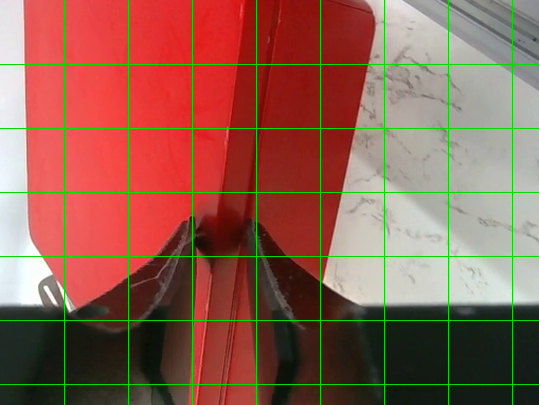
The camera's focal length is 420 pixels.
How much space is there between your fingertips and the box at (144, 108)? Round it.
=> 6 cm
